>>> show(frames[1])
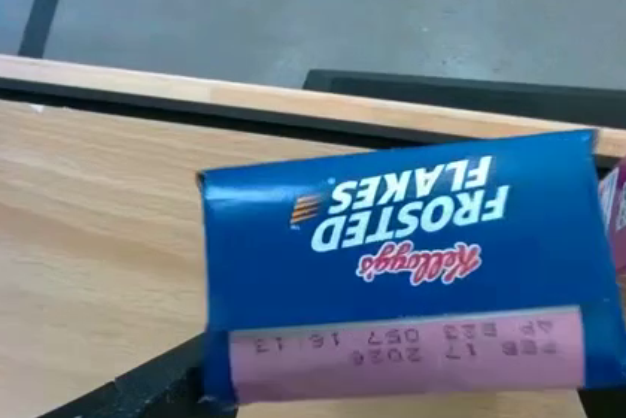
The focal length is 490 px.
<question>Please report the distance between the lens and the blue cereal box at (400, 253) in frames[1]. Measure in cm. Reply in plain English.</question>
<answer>The blue cereal box at (400, 253) in frames[1] lies at roughly 7.5 cm from the camera.</answer>
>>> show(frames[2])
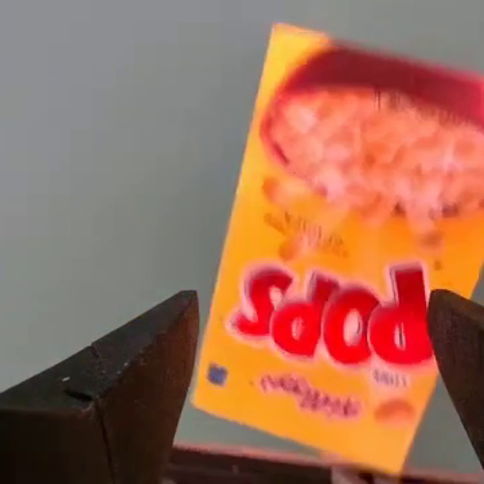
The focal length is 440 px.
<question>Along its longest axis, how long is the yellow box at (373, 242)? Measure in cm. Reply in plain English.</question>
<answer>At its longest, the yellow box at (373, 242) measures roughly 12.2 cm.</answer>
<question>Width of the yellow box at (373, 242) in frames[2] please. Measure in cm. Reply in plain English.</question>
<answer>The yellow box at (373, 242) in frames[2] has a width of 7.4 cm.</answer>
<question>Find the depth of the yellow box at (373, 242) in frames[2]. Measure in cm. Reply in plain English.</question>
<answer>From the lens, the yellow box at (373, 242) in frames[2] is about 12.5 cm away.</answer>
